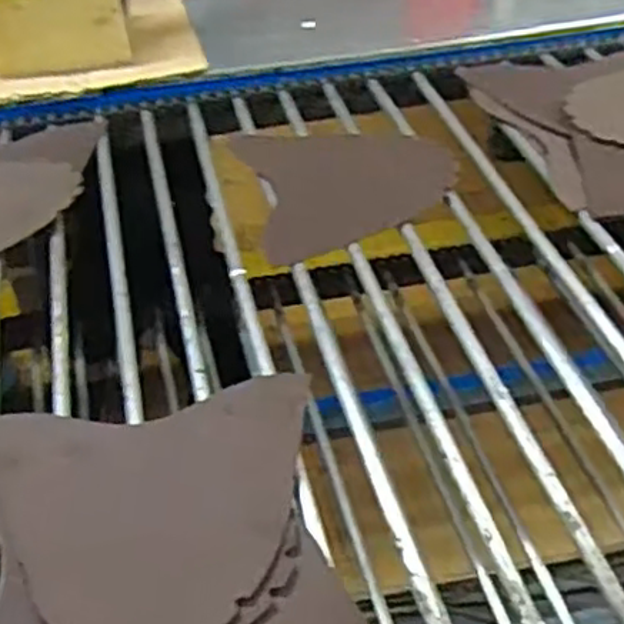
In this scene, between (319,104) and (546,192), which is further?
(319,104)

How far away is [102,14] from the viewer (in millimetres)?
1068

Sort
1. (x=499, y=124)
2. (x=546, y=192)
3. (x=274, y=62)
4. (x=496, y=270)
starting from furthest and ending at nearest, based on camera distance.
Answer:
(x=274, y=62), (x=499, y=124), (x=546, y=192), (x=496, y=270)

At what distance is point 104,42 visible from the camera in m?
1.080

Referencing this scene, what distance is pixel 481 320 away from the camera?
817 mm

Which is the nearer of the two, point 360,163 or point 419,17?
point 360,163

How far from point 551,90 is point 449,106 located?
0.401 ft

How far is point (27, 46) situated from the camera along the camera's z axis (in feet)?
3.428

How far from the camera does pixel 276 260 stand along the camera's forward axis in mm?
839

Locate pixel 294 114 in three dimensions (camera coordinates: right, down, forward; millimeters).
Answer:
(-21, -232, 1062)

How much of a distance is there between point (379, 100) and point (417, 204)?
0.227 m

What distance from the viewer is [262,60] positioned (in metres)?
1.173

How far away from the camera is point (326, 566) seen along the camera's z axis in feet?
1.869

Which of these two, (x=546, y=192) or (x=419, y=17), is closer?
(x=546, y=192)

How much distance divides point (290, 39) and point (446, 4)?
9.62 inches

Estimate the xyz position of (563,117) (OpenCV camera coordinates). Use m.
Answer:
(0.275, -0.212, 1.011)

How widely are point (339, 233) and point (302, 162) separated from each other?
0.143 m

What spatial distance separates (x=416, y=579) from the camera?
56.2 centimetres

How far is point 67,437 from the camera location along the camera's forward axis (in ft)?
2.166

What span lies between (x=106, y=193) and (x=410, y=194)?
1.053 ft

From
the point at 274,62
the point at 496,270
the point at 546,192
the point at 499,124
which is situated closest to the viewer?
the point at 496,270

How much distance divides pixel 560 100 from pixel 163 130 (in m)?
0.455

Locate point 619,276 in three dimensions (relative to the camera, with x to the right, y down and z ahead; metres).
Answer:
(0.271, -0.031, 0.809)
